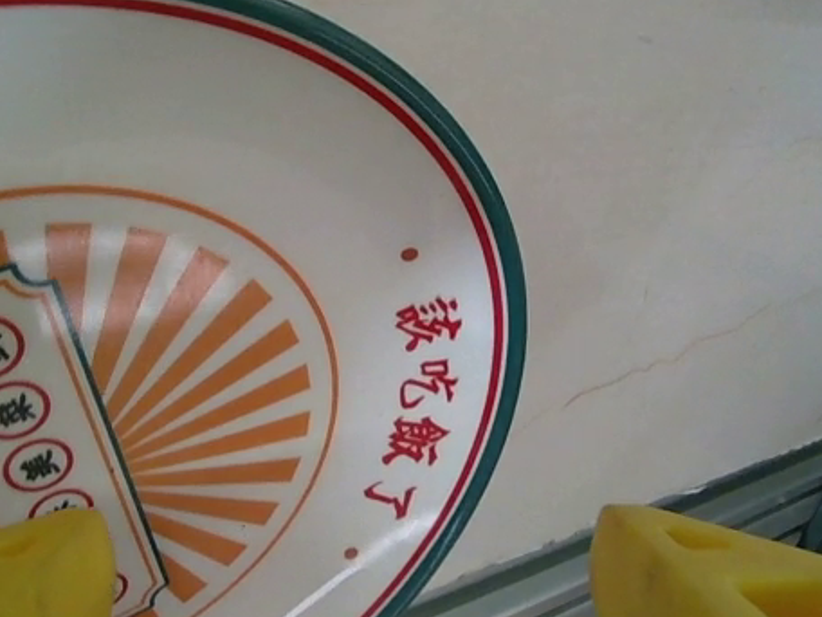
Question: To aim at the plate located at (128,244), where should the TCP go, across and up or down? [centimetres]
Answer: 3.5 cm left, 2.9 cm up

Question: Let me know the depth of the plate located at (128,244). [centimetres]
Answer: 11.0 cm

